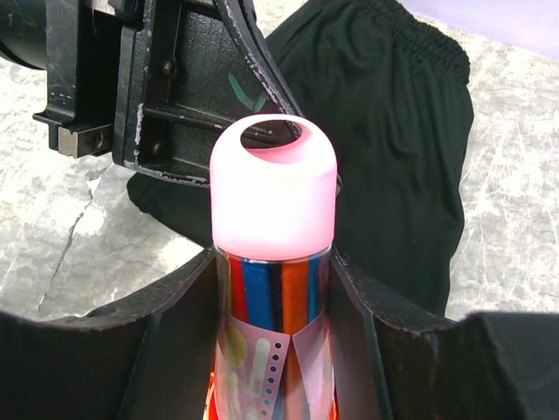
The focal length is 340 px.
**What's the camera's distance to the point at (x=493, y=288)? (in centimeters) No need to be exact. Number only.**
31

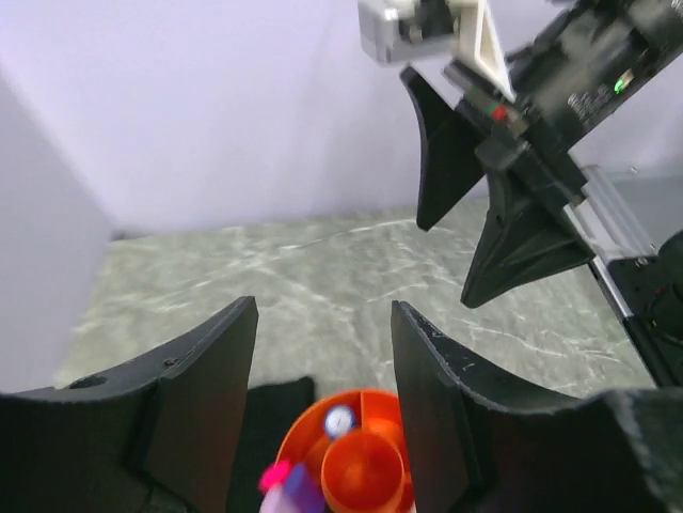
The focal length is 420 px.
**What's the camera's distance to the point at (x=676, y=154)? (in centimeters) No need to be exact. Number only.**
66

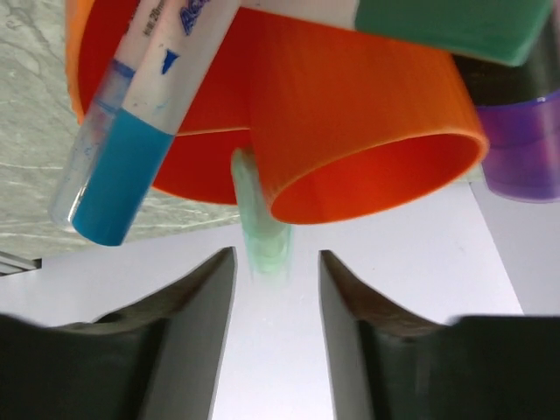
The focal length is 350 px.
**What's the camera's distance to the point at (x=311, y=254)? (in centimeters) No need to be exact. Number only.**
53

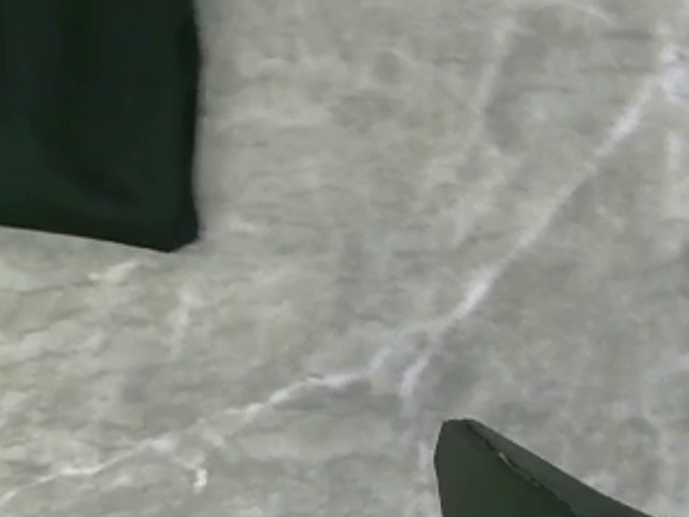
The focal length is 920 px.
**What's the camera's distance to the point at (x=10, y=186)? (in centimeters) No need to be exact. Number only.**
28

